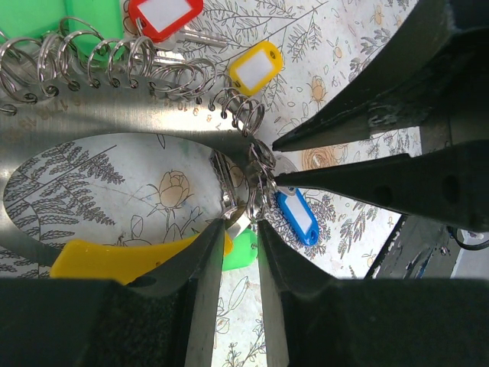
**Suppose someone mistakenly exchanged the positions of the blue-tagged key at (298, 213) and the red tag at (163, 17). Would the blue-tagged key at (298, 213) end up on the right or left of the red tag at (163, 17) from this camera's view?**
left

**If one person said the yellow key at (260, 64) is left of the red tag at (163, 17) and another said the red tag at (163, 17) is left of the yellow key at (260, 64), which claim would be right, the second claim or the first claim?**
the second claim

